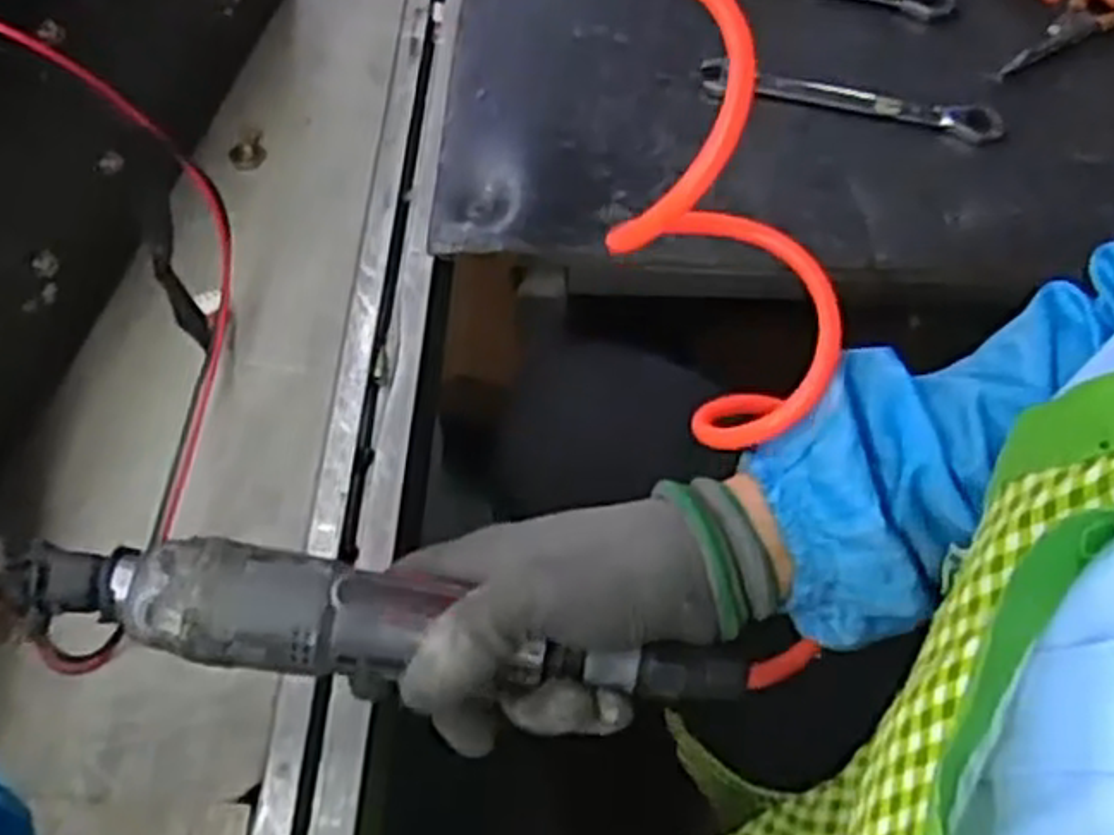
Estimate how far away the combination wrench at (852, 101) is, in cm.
65.1
